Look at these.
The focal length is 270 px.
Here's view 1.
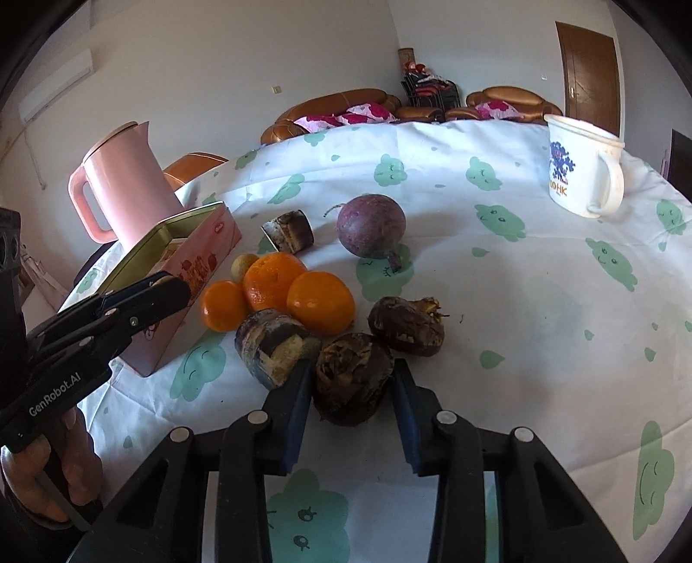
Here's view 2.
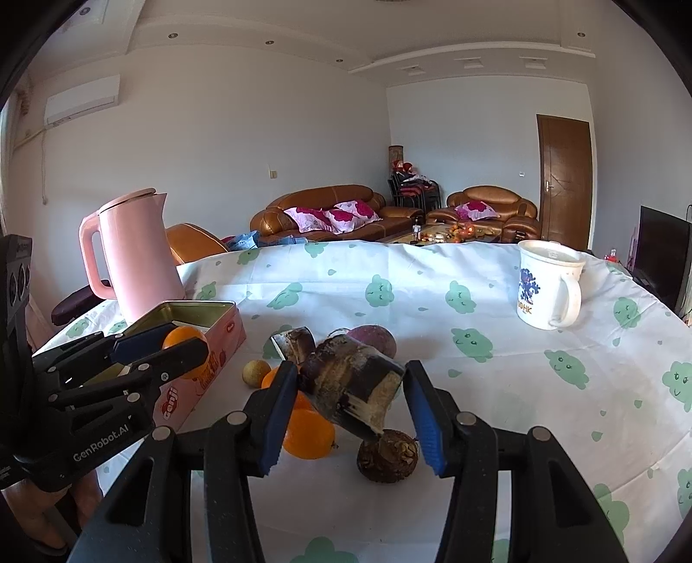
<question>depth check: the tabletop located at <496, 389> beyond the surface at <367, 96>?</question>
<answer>no</answer>
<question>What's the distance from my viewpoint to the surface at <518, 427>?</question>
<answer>0.161 meters</answer>
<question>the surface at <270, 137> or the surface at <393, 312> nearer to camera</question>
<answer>the surface at <393, 312></answer>
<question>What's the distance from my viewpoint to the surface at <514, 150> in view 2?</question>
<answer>2.946 meters</answer>
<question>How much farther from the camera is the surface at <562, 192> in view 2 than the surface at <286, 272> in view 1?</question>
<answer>2.573 meters</answer>
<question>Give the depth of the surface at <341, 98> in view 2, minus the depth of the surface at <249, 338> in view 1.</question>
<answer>3.003 meters</answer>
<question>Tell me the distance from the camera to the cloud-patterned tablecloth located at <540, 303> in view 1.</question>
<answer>0.138 meters</answer>
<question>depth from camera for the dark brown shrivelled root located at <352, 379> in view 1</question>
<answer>0.099 meters</answer>
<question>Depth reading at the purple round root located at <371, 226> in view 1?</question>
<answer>0.175 meters</answer>
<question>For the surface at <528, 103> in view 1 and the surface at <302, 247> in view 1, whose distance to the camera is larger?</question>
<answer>the surface at <528, 103> in view 1</answer>
